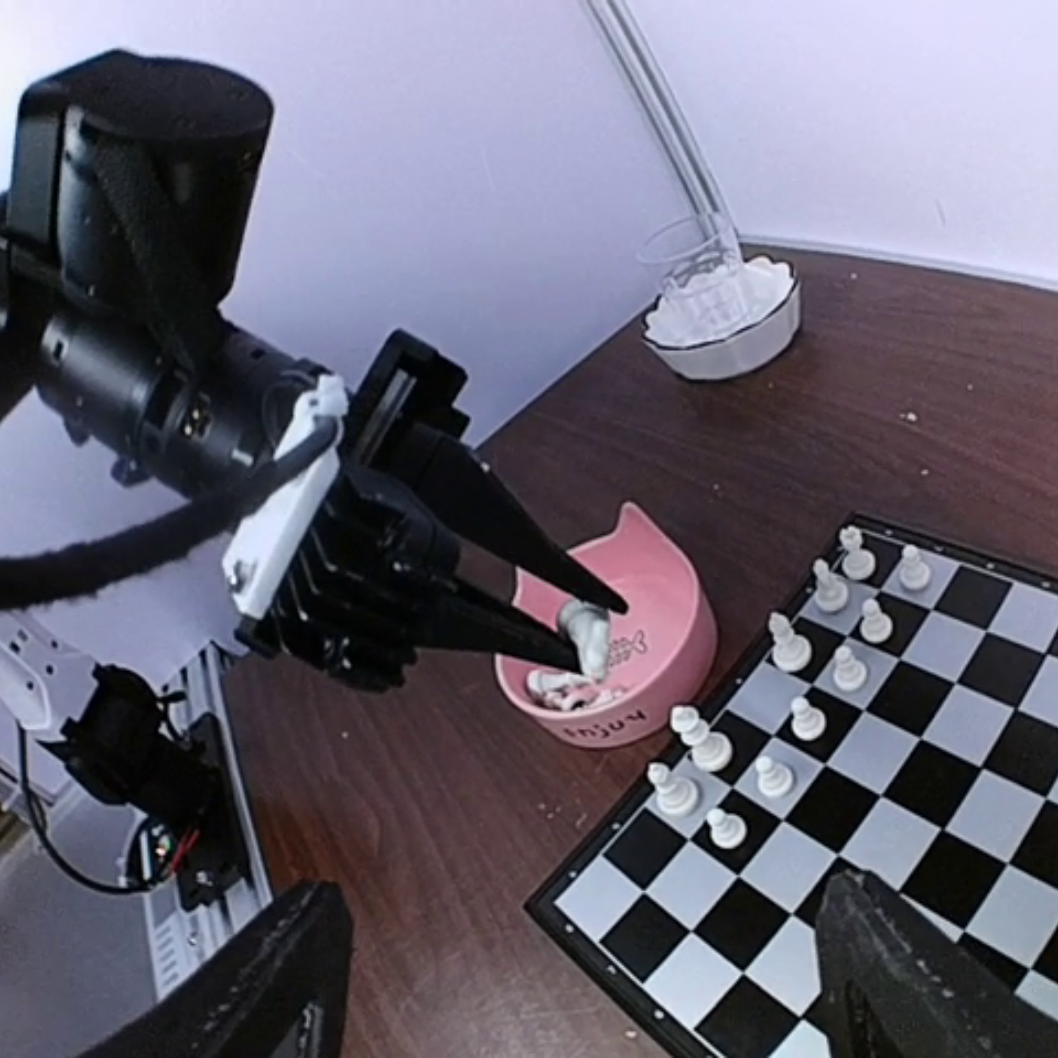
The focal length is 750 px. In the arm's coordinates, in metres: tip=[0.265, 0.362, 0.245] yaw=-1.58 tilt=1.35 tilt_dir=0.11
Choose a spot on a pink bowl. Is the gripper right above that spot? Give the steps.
Pink bowl: pixel (642, 571)
Where the gripper would land: below the image
Gap right in the image ≈ -0.061 m
Gap up in the image ≈ 0.302 m
Image right, in the arm's axes = (cos(yaw), sin(yaw)) = (cos(-1.58), sin(-1.58)) = (-0.009, -1.000)
Image up, in the arm's axes = (-sin(yaw), cos(yaw)) = (1.000, -0.009)
Move = gap right × image right + gap up × image up = -0.061 × (-0.009, -1.000) + 0.302 × (1.000, -0.009) = (0.303, 0.058) m
New position = tip + move = (0.265, 0.362) + (0.303, 0.058) = (0.568, 0.420) m
Length of the move = √(0.303² + 0.058²) = 0.309 m
Lined up (within 0.02 m)? 0.309 ≥ 0.02, so no
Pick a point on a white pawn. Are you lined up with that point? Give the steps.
White pawn: pixel (790, 649)
Where the gripper would land: below the image
Gap right in the image ≈ 0.013 m
Gap up in the image ≈ 0.203 m
Image right, in the arm's axes = (cos(yaw), sin(yaw)) = (cos(-1.58), sin(-1.58)) = (-0.009, -1.000)
Image up, in the arm's axes = (-sin(yaw), cos(yaw)) = (1.000, -0.009)
Move = gap right × image right + gap up × image up = 0.013 × (-0.009, -1.000) + 0.203 × (1.000, -0.009) = (0.203, -0.015) m
New position = tip + move = (0.265, 0.362) + (0.203, -0.015) = (0.468, 0.347) m
Length of the move = √(0.203² + (-0.015)²) = 0.204 m
Lined up (within 0.02 m)? 0.204 ≥ 0.02, so no
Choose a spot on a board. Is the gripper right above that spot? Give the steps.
Board: pixel (1043, 761)
Where the gripper would land: below the image
Gap right in the image ≈ 0.105 m
Gap up in the image ≈ 0.103 m
Image right, in the arm's axes = (cos(yaw), sin(yaw)) = (cos(-1.58), sin(-1.58)) = (-0.009, -1.000)
Image up, in the arm's axes = (-sin(yaw), cos(yaw)) = (1.000, -0.009)
Move = gap right × image right + gap up × image up = 0.105 × (-0.009, -1.000) + 0.103 × (1.000, -0.009) = (0.102, -0.106) m
New position = tip + move = (0.265, 0.362) + (0.102, -0.106) = (0.367, 0.256) m
Length of the move = √(0.102² + (-0.106)²) = 0.147 m
Lined up (within 0.02 m)? 0.147 ≥ 0.02, so no
